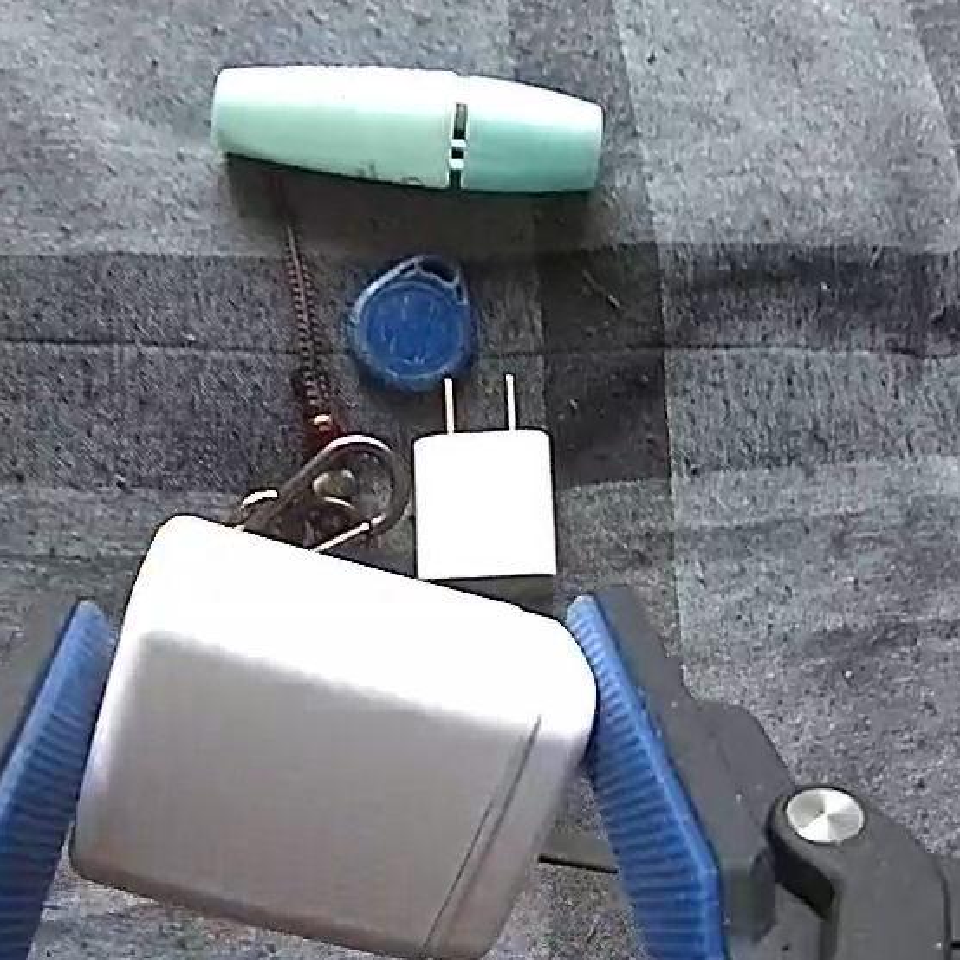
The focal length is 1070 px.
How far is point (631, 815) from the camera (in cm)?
8.9
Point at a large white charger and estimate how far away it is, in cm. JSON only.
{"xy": [324, 749], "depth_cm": 10.0}
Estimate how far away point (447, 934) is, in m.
0.098
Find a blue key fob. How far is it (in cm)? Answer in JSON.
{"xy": [411, 326], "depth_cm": 23.0}
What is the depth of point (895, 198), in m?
0.235
